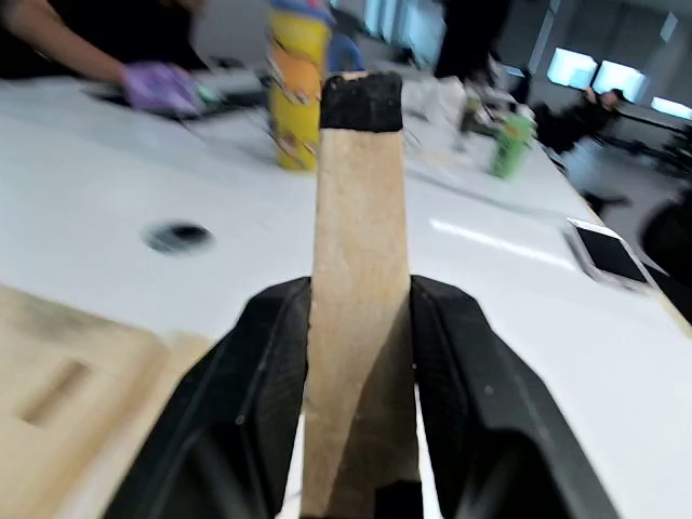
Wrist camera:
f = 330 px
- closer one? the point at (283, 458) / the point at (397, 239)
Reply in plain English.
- The point at (283, 458) is closer to the camera.
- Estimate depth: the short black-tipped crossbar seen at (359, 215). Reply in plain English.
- Estimated at 0.097 meters.
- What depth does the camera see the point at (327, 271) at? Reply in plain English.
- The camera is 0.091 meters from the point at (327, 271).
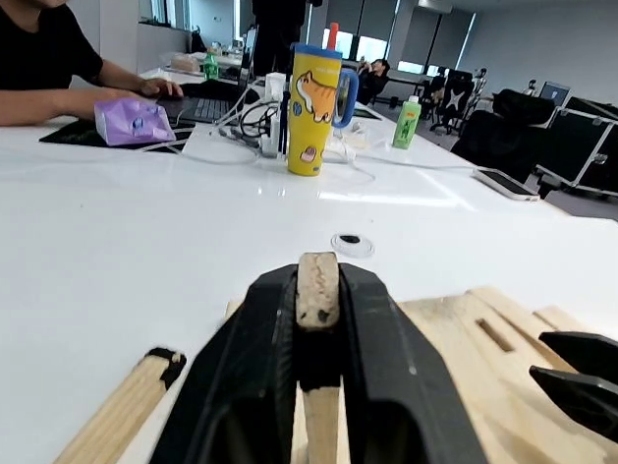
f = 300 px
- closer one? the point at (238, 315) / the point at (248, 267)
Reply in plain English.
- The point at (238, 315) is closer to the camera.
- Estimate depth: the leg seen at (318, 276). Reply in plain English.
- Estimated at 0.083 meters.
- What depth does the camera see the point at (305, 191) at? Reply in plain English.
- The camera is 0.533 meters from the point at (305, 191).
